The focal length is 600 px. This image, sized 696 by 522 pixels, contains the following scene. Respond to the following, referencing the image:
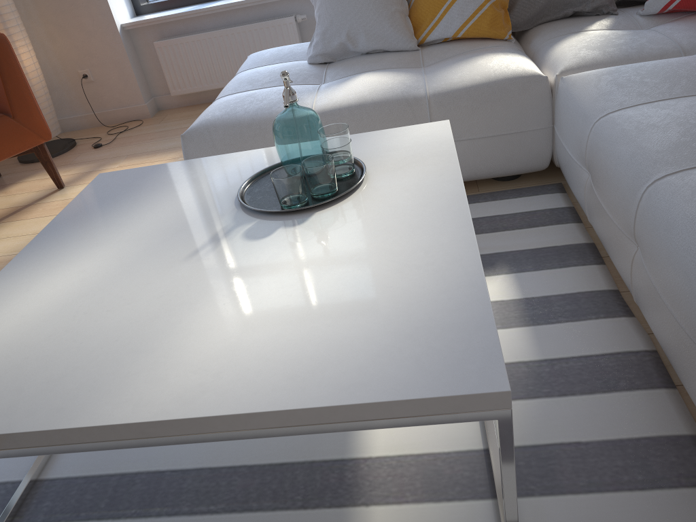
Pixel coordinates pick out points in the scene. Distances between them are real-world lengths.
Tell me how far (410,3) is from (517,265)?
4.52ft

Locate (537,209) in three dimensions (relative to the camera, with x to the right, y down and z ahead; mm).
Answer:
(650, -179, 2071)

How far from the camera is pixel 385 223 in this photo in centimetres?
127

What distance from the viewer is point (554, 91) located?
2.04 metres

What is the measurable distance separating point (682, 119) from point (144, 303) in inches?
51.6

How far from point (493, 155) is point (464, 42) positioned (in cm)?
61

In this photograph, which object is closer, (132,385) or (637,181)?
(132,385)

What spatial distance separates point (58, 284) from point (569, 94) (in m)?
1.55

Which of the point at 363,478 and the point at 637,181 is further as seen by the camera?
the point at 637,181

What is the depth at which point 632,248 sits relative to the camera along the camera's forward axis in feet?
4.65

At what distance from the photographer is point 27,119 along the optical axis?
296 centimetres

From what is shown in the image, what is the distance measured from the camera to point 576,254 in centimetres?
180

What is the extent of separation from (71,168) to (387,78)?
2.12 m

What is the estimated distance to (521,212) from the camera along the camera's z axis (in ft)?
6.80

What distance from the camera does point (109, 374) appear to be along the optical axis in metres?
1.00

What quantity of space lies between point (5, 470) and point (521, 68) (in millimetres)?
1952

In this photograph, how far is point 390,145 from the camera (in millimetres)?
1635

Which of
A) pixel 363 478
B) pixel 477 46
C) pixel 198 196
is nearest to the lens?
pixel 363 478

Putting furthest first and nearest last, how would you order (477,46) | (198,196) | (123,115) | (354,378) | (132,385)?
(123,115), (477,46), (198,196), (132,385), (354,378)

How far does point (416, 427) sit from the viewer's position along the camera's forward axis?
53.0 inches

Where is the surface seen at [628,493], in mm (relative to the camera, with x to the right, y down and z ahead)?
(520, 432, 1118)

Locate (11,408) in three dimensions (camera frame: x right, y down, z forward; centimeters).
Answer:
(-54, 24, 97)

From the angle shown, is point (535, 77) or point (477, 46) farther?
point (477, 46)
